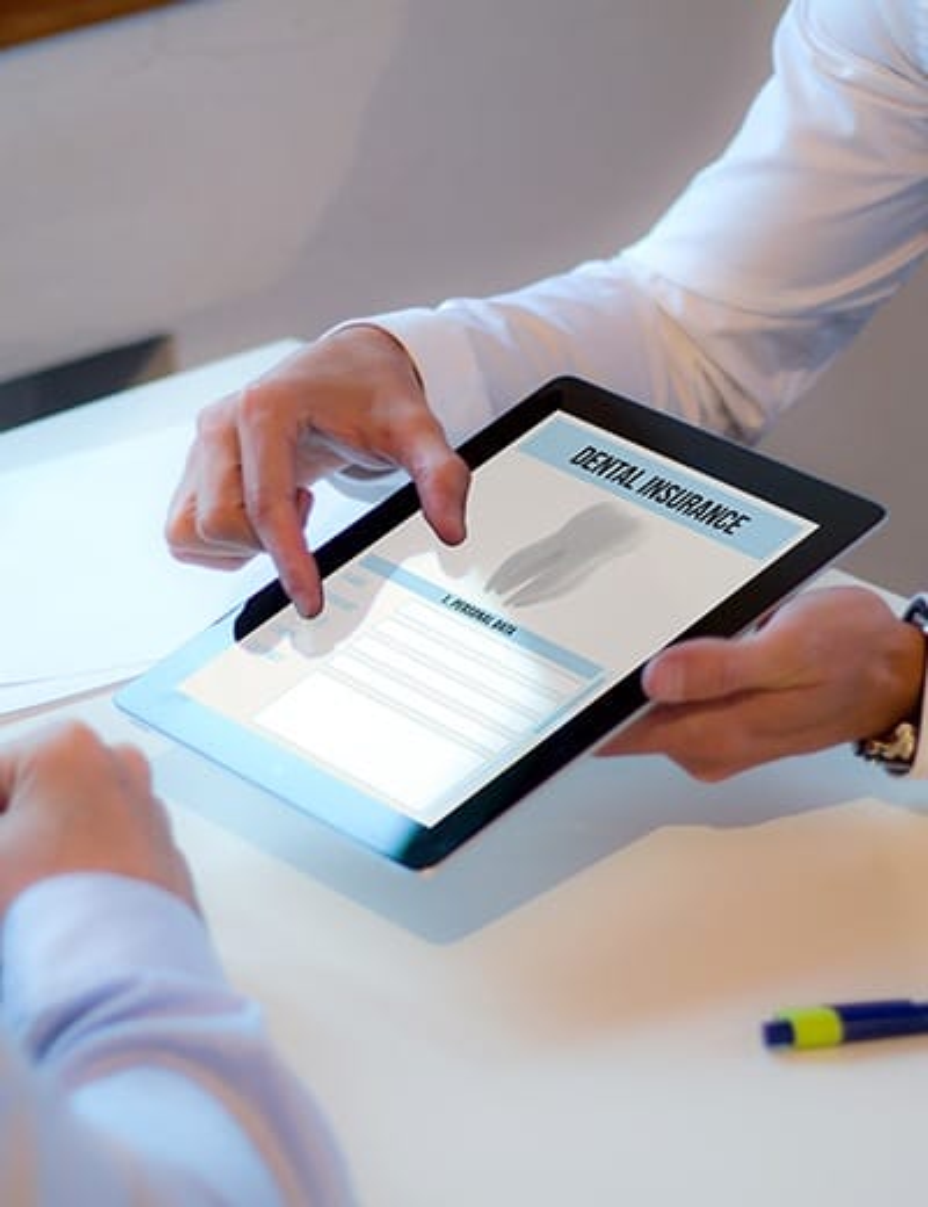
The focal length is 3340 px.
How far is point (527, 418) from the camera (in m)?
1.33
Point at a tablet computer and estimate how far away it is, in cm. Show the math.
Location: (499, 623)
Opposite edges: (207, 755), (813, 476)
Apparent span = √((813 - 207)² + (755 - 476)²) = 667 px
Physical span ≈ 25.0 cm
Depth = focal length · physical span / apparent span = 3340 · 25.0 / 667 = 125.2 cm
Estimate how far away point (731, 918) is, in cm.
121.9
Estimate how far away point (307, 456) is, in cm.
138.5
